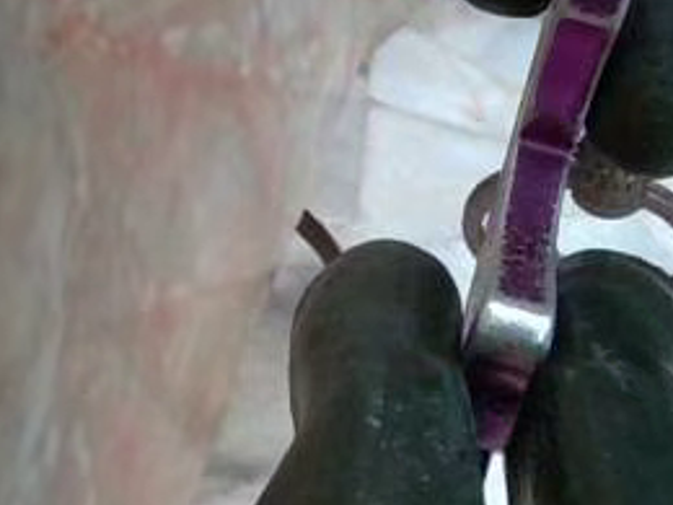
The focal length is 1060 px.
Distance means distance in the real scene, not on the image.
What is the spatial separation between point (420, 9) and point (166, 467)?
88.8cm

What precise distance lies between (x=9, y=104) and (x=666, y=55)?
0.789 feet

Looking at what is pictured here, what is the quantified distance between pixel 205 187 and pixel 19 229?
203 millimetres

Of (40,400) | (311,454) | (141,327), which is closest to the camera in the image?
(311,454)

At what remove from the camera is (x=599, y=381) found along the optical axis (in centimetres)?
7.8

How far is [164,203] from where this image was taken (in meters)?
0.47

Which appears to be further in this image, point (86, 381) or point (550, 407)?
point (86, 381)

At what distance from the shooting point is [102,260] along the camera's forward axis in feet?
1.32

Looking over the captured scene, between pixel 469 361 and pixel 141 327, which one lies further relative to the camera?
pixel 141 327

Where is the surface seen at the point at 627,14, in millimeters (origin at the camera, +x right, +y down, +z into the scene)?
(27, -22, 95)

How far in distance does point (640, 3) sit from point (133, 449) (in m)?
0.43

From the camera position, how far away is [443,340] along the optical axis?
0.287ft

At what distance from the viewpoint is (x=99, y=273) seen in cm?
40.1

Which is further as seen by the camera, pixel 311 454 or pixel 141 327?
pixel 141 327

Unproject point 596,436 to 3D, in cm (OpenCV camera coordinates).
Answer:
(1.8, 1.3, 7.1)

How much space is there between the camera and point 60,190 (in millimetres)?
349

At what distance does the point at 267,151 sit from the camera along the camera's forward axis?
636 mm

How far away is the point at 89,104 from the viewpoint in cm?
35.7

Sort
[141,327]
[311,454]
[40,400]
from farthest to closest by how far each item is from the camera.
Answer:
[141,327]
[40,400]
[311,454]

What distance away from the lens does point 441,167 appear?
1160 mm

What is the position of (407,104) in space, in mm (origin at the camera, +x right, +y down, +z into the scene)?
(84, -169, 1216)

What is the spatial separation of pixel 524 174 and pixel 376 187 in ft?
3.38
